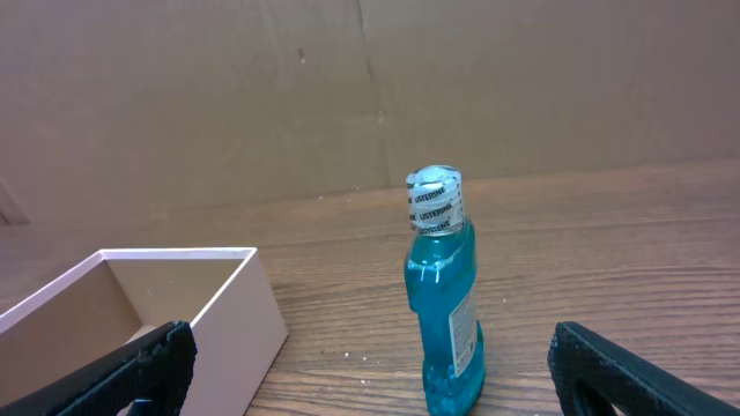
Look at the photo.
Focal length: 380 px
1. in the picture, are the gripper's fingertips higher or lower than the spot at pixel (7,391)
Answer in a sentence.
In the picture, the gripper's fingertips appear higher than the spot at pixel (7,391).
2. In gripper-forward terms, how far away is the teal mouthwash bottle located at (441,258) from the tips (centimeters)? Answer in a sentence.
The forward offset of the teal mouthwash bottle located at (441,258) from the gripper's fingertips along the tool axis is 10.5 cm.
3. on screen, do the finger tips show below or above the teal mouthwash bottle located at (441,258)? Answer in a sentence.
The finger tips appear below the teal mouthwash bottle located at (441,258) in the image.
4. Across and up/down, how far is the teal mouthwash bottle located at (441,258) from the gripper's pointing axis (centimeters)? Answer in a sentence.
It's 4.0 cm right and 4.0 cm down in the gripper's frame.
